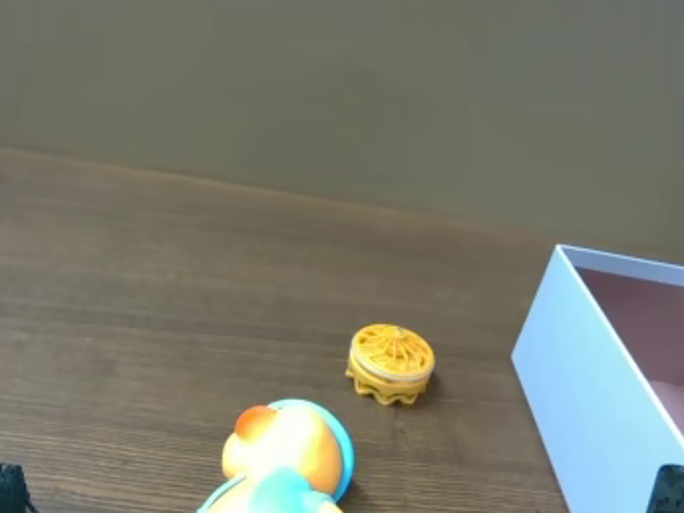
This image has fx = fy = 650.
Operator: Estimate the distance from the fingertips to the yellow spoked wheel toy. (Unit: meters)
Robot: 0.291
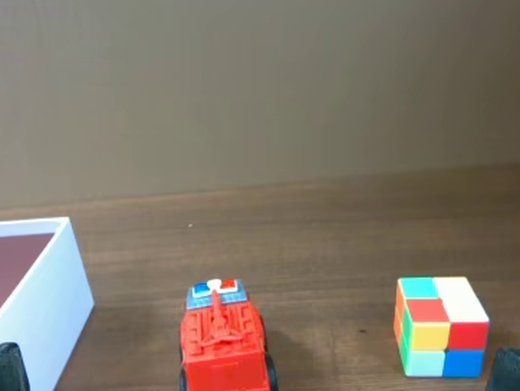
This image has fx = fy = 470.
Operator: Estimate the distance from the fingertips to the red toy fire truck. (Unit: meters)
Robot: 0.193
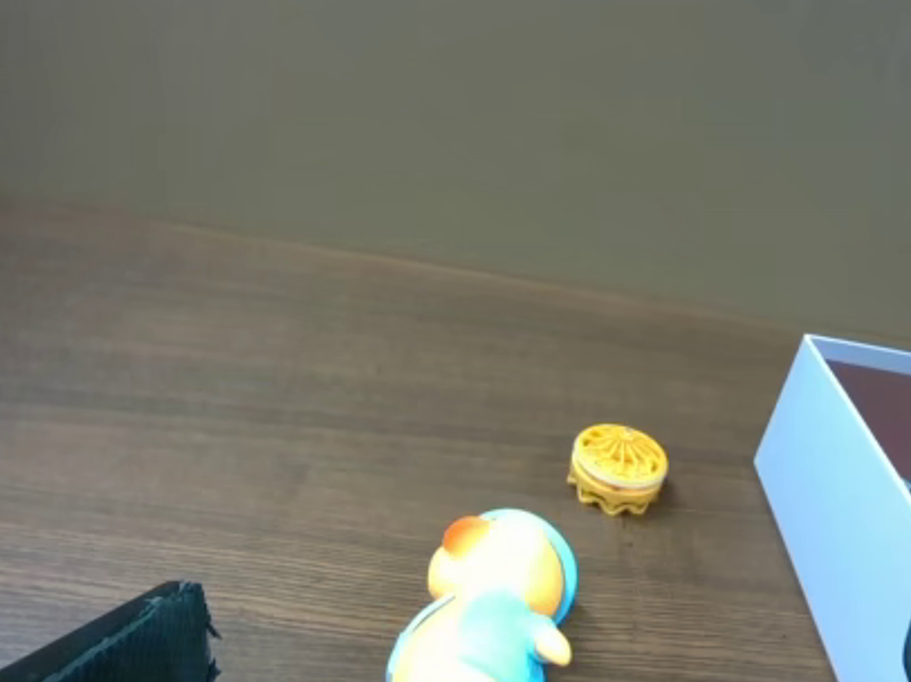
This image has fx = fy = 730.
Operator: Estimate the distance from the fingertips to the yellow spoked wheel toy. (Unit: meters)
Robot: 0.291
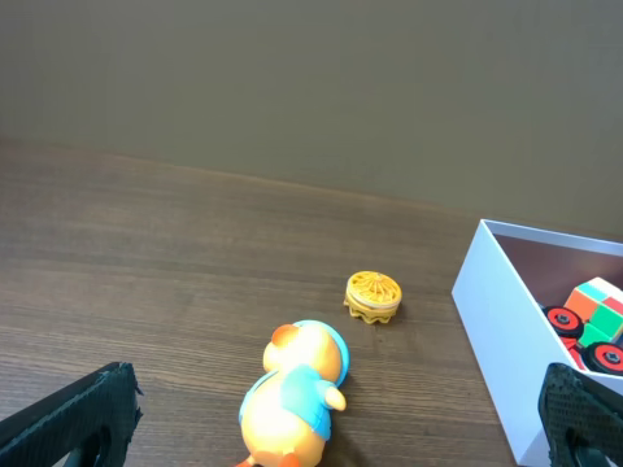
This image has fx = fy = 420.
Operator: Estimate the distance from the fingertips to the yellow spoked wheel toy. (Unit: meters)
Robot: 0.291
